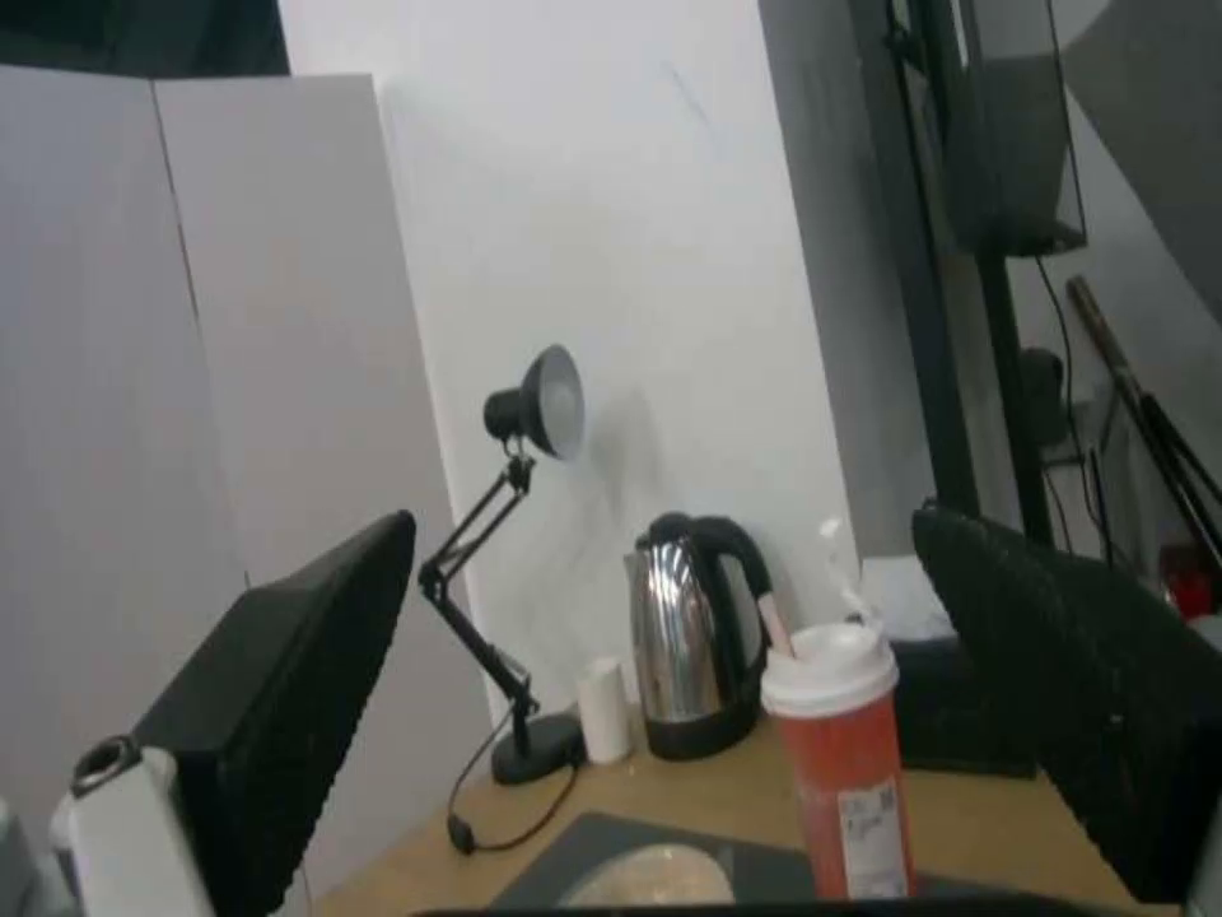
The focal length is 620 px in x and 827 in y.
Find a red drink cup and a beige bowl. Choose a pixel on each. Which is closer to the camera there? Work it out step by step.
Red drink cup: pixel (829, 704), depth ≈ 38.0 cm
Beige bowl: pixel (663, 874), depth ≈ 50.2 cm
Compare the depths: 38.0 < 50.2
Closer: red drink cup
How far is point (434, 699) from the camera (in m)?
1.29
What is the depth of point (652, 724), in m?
0.84
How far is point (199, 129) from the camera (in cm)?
115.3
